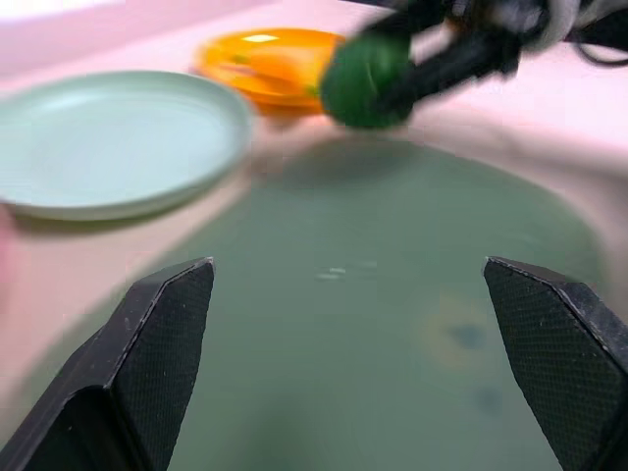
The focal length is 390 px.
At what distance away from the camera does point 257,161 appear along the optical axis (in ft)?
0.977

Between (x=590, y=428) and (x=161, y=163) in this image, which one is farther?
(x=161, y=163)

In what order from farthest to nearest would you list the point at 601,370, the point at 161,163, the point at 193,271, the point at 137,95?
1. the point at 137,95
2. the point at 161,163
3. the point at 193,271
4. the point at 601,370

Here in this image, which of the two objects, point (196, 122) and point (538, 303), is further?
point (196, 122)

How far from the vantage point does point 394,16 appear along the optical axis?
24.4 centimetres

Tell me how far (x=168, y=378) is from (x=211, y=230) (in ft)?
0.566

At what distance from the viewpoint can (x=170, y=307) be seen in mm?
75

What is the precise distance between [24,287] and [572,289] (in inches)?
9.26

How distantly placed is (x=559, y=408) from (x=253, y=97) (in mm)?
341

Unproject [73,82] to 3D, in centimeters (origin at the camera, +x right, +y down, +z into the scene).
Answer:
(-21.1, -13.6, 33.5)

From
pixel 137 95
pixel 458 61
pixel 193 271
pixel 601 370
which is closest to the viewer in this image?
pixel 601 370

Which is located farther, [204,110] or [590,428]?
[204,110]

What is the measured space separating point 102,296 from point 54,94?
0.228 meters

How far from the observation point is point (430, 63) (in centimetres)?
21.0

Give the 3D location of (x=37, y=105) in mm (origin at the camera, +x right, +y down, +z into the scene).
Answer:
(-227, -109, 314)

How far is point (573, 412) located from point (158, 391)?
0.073 meters

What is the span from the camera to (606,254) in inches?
9.37

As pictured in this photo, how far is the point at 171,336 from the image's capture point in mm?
74

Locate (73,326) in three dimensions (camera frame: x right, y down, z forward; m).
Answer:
(-0.114, 0.042, 0.182)

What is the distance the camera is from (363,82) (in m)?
0.217

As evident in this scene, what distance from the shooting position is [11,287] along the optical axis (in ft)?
0.645

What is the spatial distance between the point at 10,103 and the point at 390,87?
29.0cm

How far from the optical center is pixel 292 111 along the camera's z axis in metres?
0.363
